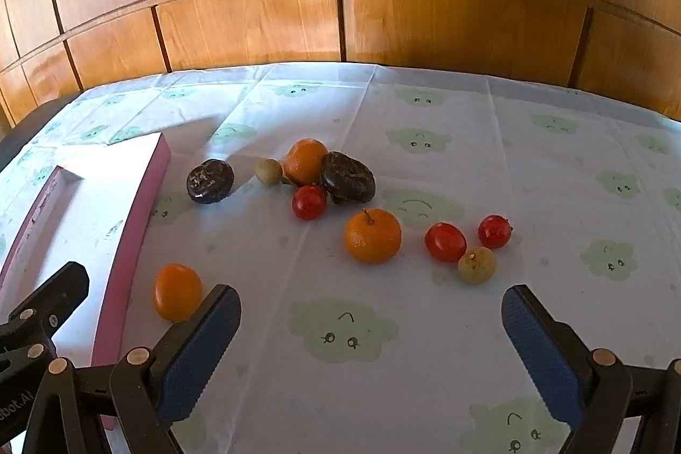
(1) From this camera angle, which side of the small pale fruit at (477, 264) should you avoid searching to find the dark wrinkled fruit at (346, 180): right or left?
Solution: Right
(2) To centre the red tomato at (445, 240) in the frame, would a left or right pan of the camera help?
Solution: Right
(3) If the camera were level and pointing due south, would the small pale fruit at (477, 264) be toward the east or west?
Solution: West
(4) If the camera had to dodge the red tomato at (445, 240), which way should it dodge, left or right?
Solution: Left
